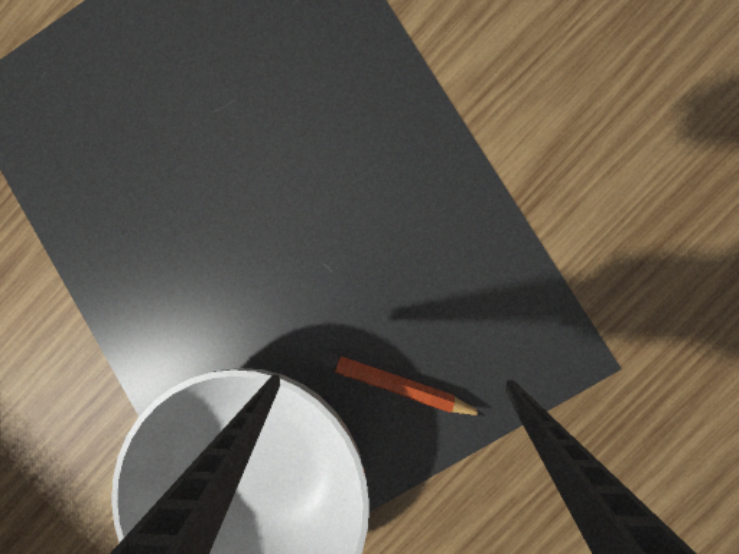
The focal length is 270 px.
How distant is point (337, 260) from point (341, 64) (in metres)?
0.124

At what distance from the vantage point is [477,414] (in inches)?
6.31

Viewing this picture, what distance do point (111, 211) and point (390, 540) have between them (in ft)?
0.904

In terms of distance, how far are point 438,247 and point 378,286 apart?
0.044 metres

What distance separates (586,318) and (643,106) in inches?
5.14

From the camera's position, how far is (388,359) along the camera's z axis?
0.170 metres

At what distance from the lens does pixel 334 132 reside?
0.173m

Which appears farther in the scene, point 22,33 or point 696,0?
point 22,33

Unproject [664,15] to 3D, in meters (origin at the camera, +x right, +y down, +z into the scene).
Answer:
(0.175, -0.155, 0.163)

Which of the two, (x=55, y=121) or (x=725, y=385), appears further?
(x=55, y=121)

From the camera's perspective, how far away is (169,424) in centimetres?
15.5

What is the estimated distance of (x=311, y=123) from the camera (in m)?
0.174

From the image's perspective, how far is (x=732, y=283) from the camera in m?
0.160

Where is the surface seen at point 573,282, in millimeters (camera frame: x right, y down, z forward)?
(123, 3, 165)

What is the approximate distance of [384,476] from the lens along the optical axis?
0.169 metres

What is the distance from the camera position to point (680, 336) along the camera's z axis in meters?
0.161
